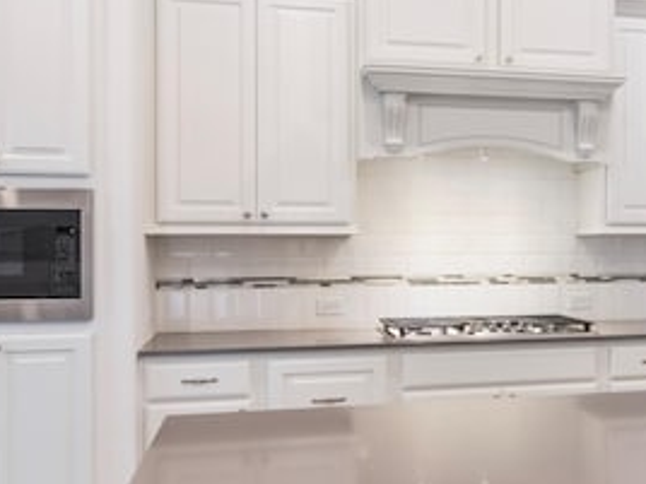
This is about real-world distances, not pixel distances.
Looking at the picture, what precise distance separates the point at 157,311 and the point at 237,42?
1.10 metres

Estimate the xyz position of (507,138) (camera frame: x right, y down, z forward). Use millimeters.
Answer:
(743, -419, 3316)

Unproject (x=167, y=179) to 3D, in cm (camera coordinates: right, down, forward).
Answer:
(-54, -22, 324)

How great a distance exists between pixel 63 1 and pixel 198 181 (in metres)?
0.73

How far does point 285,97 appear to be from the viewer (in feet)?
10.7

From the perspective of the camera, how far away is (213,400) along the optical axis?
2.99 metres

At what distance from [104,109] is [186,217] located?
1.54 ft

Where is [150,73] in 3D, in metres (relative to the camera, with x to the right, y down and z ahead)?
(-0.60, -0.61, 3.25)

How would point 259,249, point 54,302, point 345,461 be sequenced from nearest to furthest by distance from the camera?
point 345,461, point 54,302, point 259,249

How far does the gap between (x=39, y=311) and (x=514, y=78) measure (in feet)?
6.12

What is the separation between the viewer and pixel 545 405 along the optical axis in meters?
1.44

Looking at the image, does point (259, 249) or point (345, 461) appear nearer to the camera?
point (345, 461)

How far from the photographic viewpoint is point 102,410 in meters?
3.01

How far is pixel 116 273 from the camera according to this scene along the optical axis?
9.93 ft

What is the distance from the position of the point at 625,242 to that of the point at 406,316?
108cm

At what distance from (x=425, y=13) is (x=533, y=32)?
0.43 meters

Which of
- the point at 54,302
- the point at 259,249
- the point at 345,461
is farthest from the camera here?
the point at 259,249

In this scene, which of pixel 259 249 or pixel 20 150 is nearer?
pixel 20 150

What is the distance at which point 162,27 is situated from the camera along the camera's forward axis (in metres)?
3.25

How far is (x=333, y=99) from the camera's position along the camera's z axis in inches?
129

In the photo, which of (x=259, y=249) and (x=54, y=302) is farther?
(x=259, y=249)

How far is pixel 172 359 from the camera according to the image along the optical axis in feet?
9.87

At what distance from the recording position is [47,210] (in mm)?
3003
